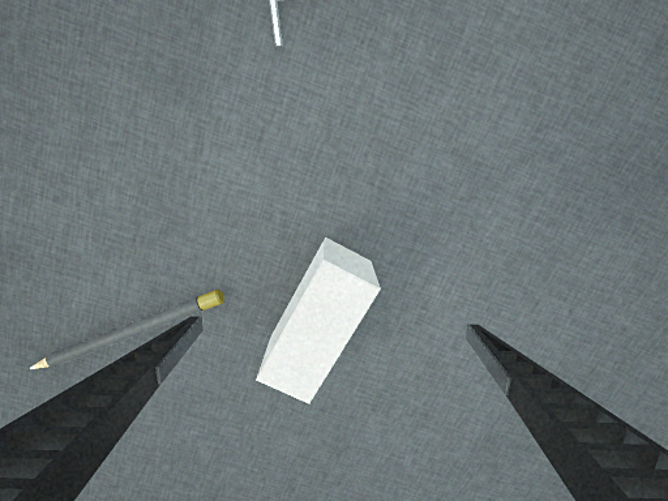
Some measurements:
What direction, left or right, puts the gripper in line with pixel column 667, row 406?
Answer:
right
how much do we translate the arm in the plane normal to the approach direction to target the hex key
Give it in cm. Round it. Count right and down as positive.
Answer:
-3, -13
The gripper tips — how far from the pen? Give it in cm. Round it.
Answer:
15
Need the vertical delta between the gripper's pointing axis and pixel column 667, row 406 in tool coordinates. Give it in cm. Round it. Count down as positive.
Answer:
+10
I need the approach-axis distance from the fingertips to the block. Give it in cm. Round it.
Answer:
3
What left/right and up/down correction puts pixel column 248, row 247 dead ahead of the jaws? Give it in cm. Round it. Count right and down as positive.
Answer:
-5, -1
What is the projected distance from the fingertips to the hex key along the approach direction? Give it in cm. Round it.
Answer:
7
